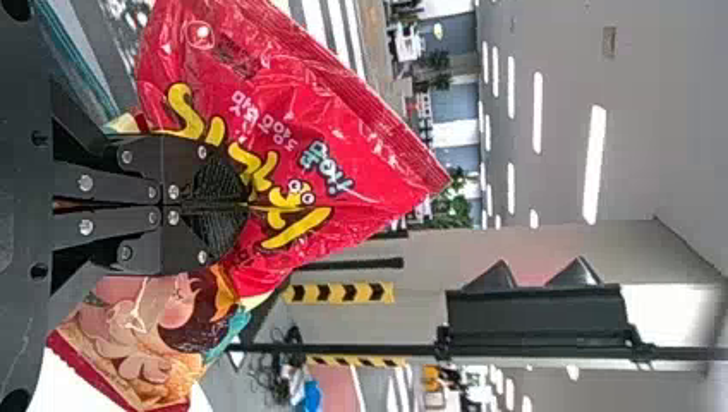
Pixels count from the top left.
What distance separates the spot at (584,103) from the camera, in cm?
394.0
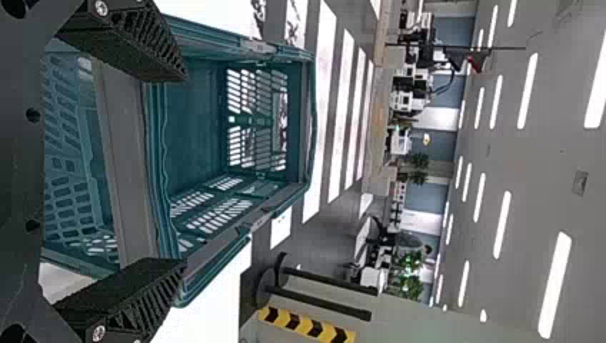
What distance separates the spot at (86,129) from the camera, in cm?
21.8
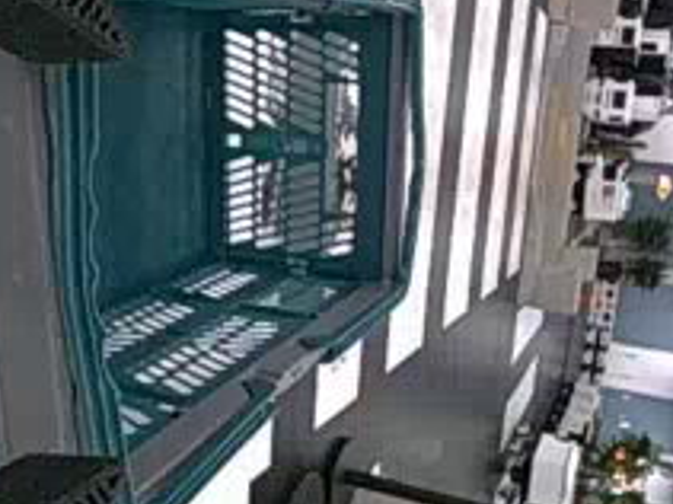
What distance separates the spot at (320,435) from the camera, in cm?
269.2
